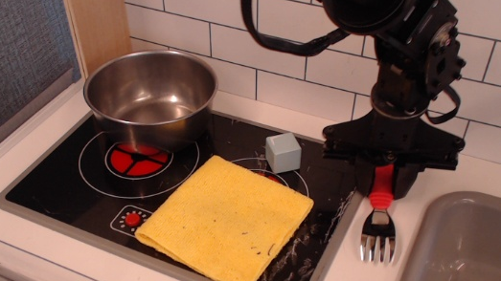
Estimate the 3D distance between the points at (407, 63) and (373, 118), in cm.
8.2
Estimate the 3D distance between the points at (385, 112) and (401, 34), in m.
0.08
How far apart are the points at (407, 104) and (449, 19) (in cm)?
6.5
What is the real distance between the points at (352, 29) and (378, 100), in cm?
12.0
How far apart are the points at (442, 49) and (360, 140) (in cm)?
11.1
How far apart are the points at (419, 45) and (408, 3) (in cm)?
5.9
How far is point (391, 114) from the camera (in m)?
0.39
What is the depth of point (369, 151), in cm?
45.7
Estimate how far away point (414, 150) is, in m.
0.43
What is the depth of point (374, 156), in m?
0.46
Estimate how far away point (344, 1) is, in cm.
27.6
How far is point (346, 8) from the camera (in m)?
0.28
